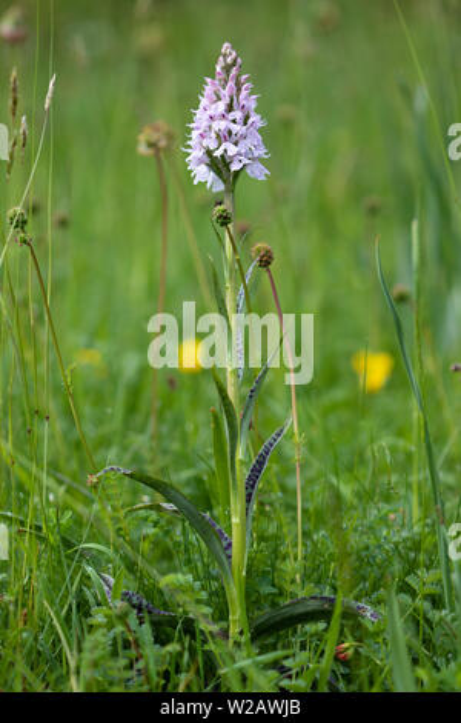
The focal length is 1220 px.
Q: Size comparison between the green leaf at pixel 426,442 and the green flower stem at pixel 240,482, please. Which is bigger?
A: the green flower stem
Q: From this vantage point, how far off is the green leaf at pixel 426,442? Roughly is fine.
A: approx. 60 cm
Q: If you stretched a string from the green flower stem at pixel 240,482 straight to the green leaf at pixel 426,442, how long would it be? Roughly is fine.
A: approx. 10 cm
